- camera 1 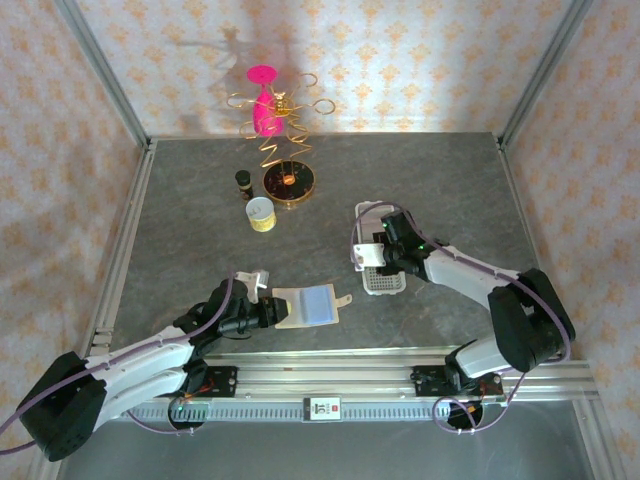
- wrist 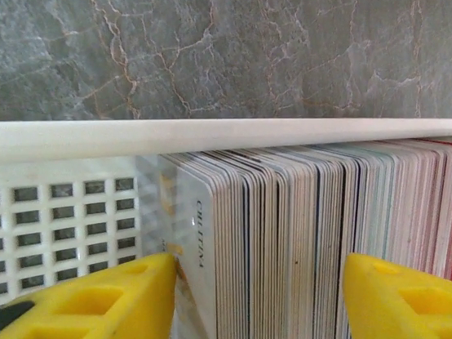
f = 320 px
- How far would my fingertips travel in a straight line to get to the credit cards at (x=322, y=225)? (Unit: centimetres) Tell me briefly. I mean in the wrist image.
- The credit cards at (x=322, y=225) are 2.2 centimetres away.
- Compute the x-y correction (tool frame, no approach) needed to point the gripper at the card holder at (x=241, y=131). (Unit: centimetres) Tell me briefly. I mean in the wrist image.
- Adjust 0.6 centimetres left and 3.8 centimetres up.
